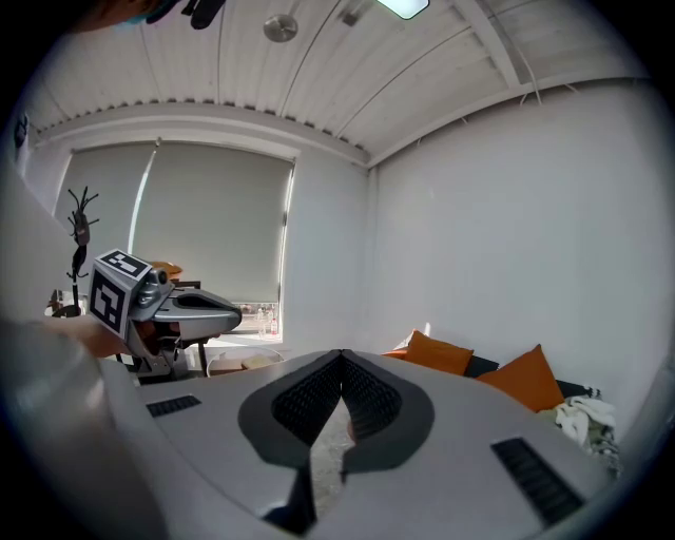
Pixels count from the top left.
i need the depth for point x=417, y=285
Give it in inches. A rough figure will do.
The depth is 54 in.
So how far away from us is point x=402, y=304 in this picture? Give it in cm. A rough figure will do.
Roughly 149 cm.
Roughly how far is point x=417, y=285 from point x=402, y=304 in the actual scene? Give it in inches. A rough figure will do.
approx 10 in
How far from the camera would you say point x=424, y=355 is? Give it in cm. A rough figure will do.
That's 104 cm.
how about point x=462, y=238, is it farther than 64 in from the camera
no
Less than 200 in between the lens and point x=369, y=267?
yes
